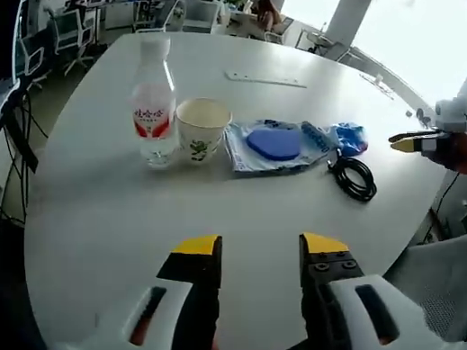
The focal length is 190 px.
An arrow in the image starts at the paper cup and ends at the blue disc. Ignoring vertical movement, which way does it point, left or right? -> right
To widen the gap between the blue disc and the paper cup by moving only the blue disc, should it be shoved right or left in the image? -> right
